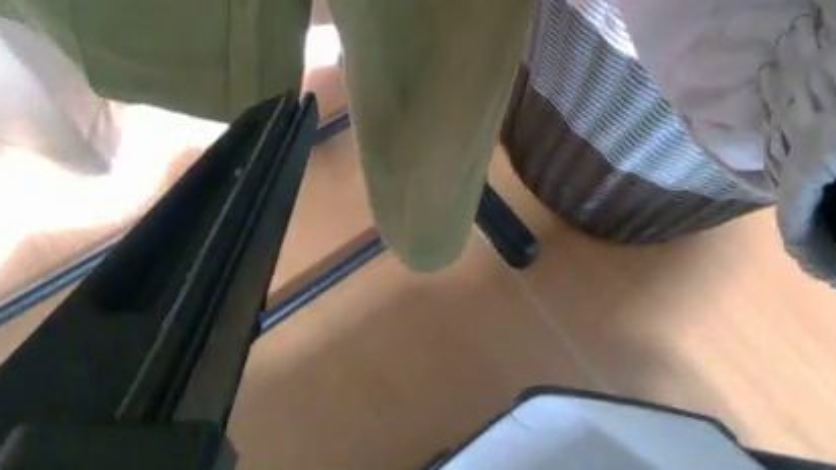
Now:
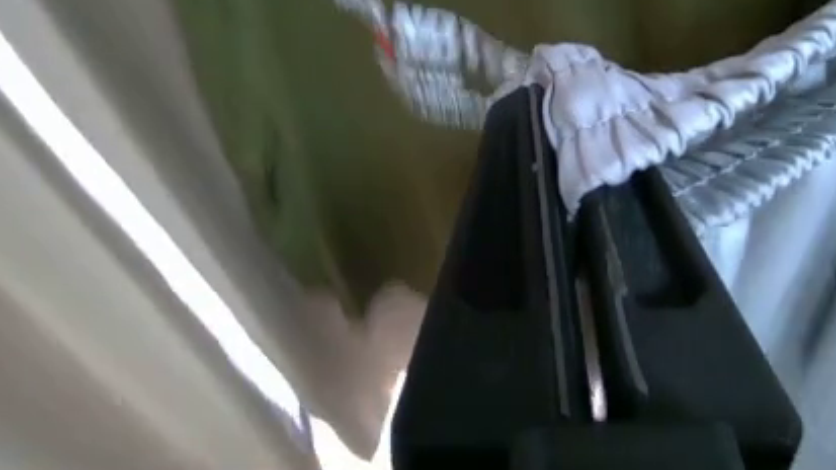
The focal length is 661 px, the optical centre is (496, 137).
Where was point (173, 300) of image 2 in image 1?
out of view
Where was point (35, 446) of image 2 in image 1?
out of view
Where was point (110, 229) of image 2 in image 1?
out of view
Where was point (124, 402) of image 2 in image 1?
out of view
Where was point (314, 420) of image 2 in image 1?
out of view
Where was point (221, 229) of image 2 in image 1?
out of view
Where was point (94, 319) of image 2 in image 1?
out of view
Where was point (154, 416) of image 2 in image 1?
out of view
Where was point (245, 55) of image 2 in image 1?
out of view
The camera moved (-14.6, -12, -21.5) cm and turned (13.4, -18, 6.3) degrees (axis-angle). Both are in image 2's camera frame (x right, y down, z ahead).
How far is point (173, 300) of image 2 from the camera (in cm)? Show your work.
Same point in image 1: out of view, so can't triangulate
Estimated depth: about 61.4 cm
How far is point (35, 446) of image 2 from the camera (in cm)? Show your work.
Same point in image 1: out of view, so can't triangulate
Estimated depth: about 63.3 cm
